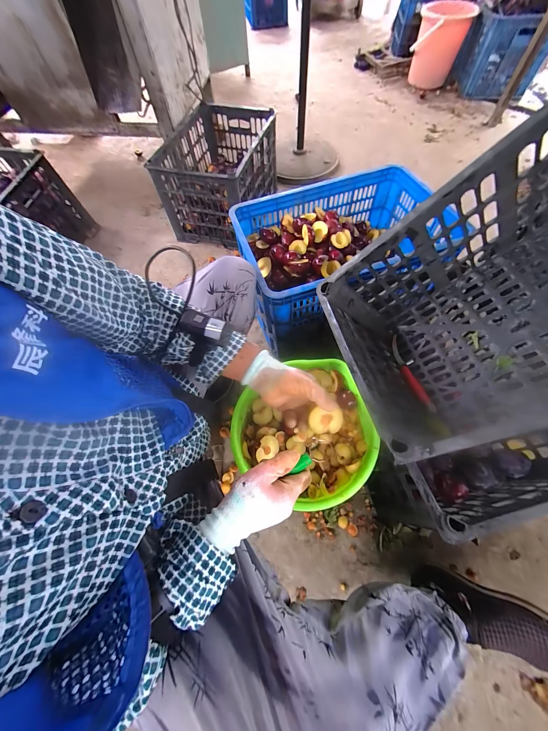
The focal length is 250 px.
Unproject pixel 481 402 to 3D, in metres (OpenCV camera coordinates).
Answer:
(0.408, 0.073, 0.488)

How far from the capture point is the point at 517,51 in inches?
48.97

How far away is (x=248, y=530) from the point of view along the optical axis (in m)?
0.312

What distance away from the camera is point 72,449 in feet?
0.678

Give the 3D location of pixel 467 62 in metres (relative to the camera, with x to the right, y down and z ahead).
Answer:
(1.094, -1.712, 1.399)

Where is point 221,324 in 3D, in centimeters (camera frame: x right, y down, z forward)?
(-7.1, -5.5, 33.2)

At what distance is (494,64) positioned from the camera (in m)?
1.335

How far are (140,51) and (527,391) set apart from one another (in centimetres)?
136.0

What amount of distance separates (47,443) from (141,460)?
98mm

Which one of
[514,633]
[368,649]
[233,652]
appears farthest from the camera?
[514,633]

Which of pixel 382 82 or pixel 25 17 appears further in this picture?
pixel 382 82

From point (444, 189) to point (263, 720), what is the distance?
633 mm

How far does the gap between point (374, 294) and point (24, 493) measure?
1.945ft

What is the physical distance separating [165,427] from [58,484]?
0.395 ft

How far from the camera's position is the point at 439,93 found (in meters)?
1.532

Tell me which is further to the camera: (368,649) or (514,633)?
(514,633)

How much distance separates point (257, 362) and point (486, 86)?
2266mm

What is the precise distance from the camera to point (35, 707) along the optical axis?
0.541 feet

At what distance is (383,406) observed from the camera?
39.6 cm

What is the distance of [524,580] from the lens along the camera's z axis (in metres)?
0.535

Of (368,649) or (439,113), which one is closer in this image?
(368,649)

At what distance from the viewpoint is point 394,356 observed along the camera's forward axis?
597 millimetres

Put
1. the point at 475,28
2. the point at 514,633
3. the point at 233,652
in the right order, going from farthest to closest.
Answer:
the point at 475,28
the point at 514,633
the point at 233,652
